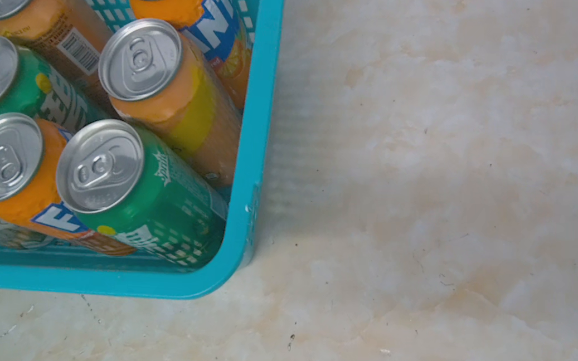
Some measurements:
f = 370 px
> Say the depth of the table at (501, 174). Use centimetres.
about 27.6 centimetres
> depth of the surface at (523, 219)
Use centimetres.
about 26.0 centimetres
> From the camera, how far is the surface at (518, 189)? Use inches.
about 10.6 inches
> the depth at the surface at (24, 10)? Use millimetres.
about 298 millimetres
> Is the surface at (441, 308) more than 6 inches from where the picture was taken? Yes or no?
yes
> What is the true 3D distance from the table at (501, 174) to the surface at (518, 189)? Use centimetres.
about 1.6 centimetres
